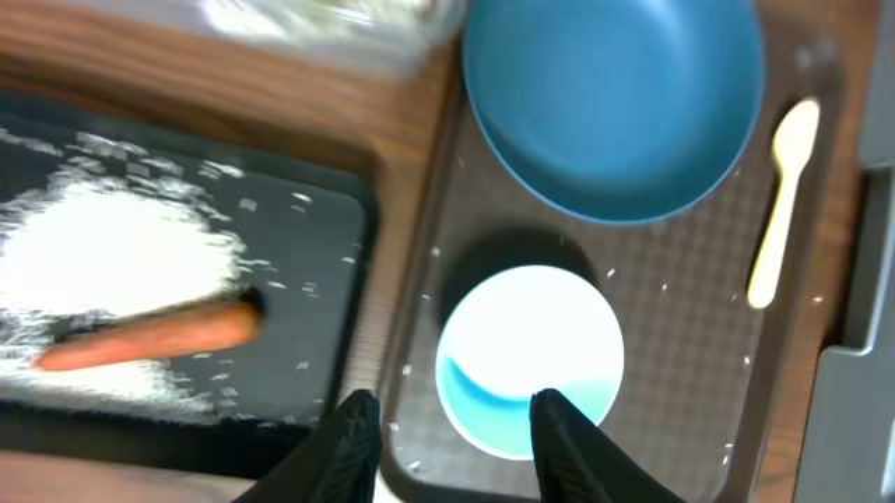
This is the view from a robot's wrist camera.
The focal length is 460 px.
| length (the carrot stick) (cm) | 12.6 |
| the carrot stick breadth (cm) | 2.2 |
